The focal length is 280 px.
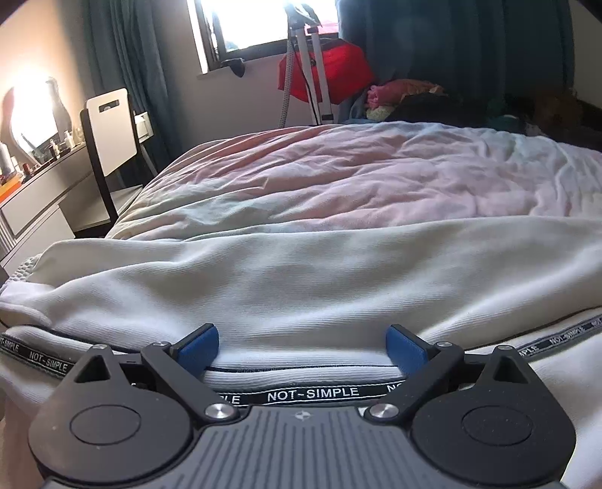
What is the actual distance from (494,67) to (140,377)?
184.4 cm

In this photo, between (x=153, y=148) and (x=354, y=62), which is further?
(x=153, y=148)

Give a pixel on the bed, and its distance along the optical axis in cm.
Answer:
(338, 181), 33.4 cm

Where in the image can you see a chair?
(113, 131)

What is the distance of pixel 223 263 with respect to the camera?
0.174 m

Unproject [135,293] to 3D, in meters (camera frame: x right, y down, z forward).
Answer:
(-0.109, 0.023, 0.157)

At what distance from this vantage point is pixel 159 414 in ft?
0.173

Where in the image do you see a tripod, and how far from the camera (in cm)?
(308, 67), 82.0 cm

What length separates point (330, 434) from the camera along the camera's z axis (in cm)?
5.2

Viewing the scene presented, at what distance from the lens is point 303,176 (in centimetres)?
34.3

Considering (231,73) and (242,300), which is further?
(231,73)

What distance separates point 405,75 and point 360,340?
148.5 centimetres

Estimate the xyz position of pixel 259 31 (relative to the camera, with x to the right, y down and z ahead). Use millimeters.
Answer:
(-266, -1352, 1250)

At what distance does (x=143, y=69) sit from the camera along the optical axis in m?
1.205

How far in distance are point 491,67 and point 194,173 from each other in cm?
166.8

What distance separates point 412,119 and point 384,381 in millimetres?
1005

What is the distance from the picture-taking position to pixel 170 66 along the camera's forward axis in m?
1.276

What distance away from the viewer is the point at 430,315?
149mm

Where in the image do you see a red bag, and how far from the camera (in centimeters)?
(338,72), 97.5 centimeters

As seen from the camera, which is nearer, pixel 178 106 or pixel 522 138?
pixel 522 138

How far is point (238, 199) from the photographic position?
12.55 inches

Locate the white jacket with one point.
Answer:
(301, 285)
